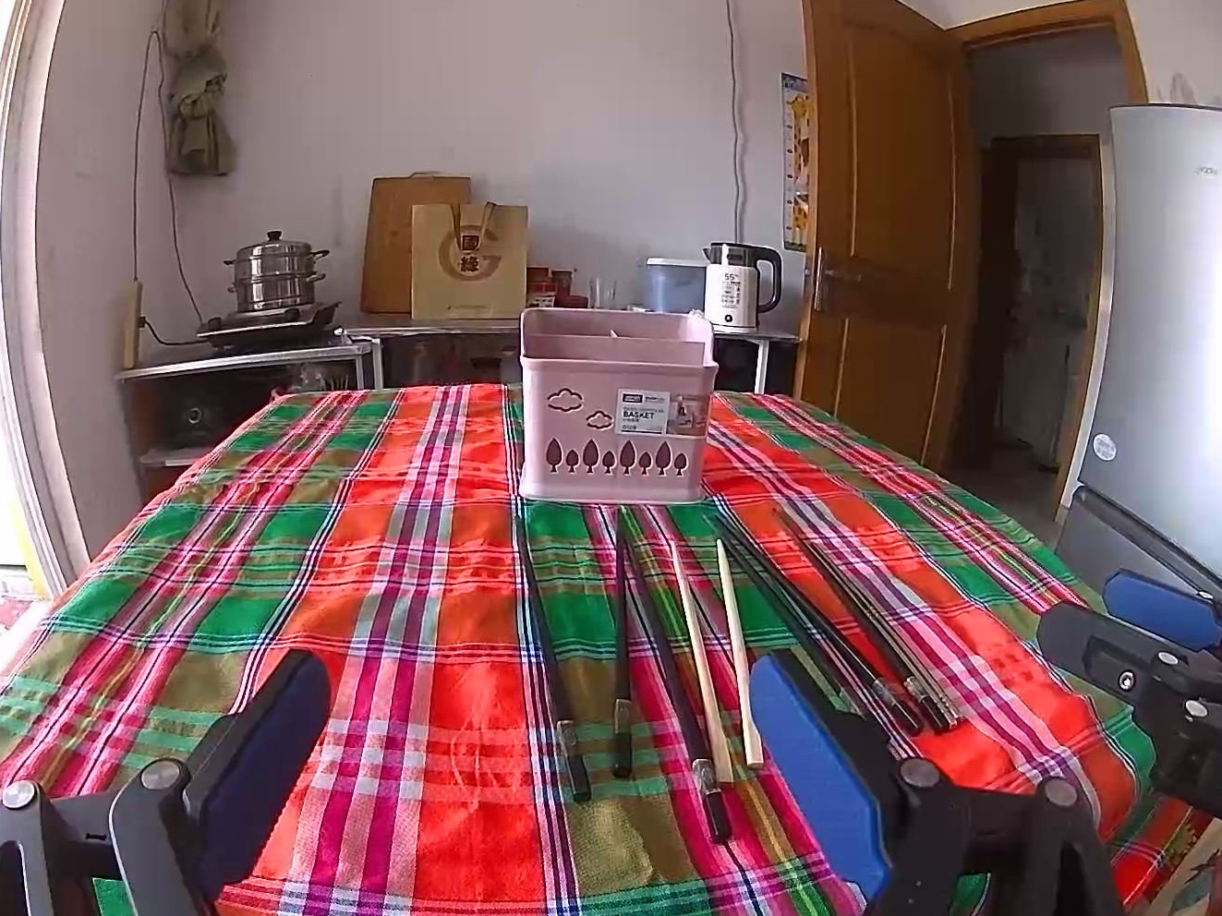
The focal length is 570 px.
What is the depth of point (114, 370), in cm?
116.4
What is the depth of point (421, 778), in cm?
19.5
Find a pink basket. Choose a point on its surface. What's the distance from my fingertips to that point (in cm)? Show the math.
Where the fingertips would meet: at (541, 644), depth ≈ 13.1 cm
Pink basket: at (618, 390), depth ≈ 40.8 cm
Forward = object depth - fingertip depth = 40.8 - 13.1 = 27.7 cm
Right of the fingertips ≈ 5.6 cm
Down from the fingertips ≈ -11.3 cm
Straight-line distance = √(forward² + right² + down²) = √(27.7² + 5.6² + (-11.3)²) = 30.4 cm
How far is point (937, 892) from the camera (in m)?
0.042
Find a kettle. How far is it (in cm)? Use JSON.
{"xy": [731, 290], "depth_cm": 133.8}
